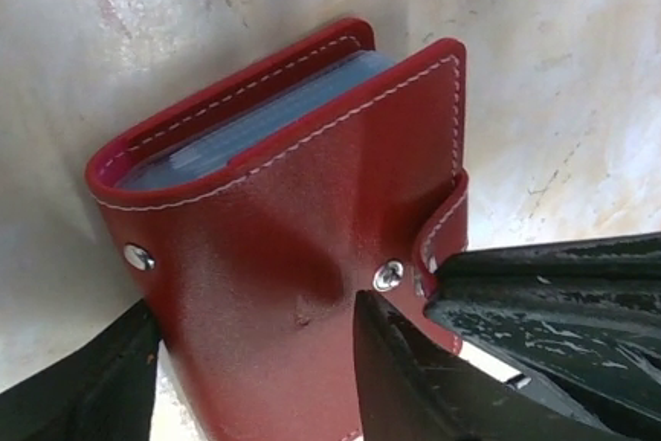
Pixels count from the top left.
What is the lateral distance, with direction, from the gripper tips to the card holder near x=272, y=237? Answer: right 0.3 cm
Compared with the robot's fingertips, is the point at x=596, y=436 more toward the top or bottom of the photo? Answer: bottom
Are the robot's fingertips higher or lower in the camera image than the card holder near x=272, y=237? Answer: lower
